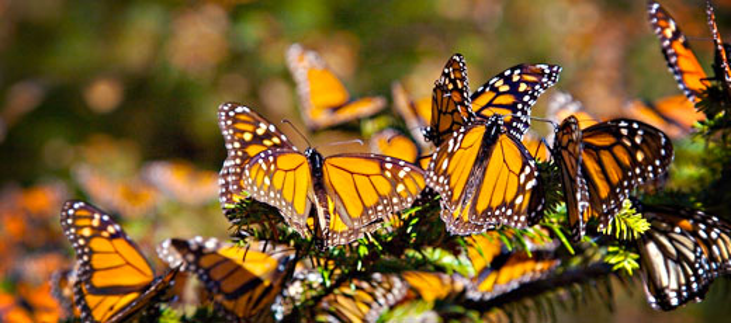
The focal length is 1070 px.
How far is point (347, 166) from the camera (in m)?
0.499
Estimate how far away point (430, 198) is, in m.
0.460
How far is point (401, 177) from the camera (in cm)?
46.4
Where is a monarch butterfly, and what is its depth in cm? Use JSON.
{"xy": [314, 180], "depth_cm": 49.4}
